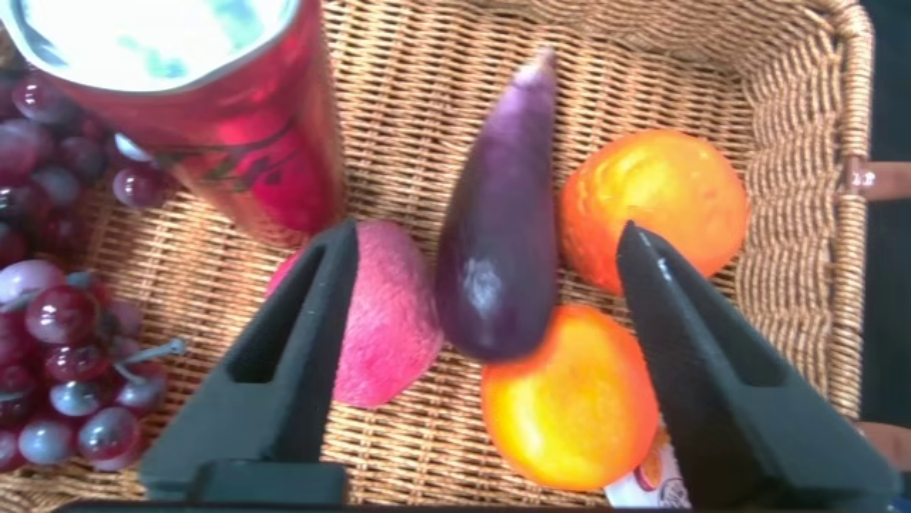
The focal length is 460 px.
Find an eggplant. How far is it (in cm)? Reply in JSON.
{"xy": [494, 284], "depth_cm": 16.3}
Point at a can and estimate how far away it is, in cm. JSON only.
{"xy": [201, 73], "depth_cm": 8.8}
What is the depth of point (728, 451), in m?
0.077
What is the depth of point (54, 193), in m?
0.190
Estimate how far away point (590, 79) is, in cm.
26.0
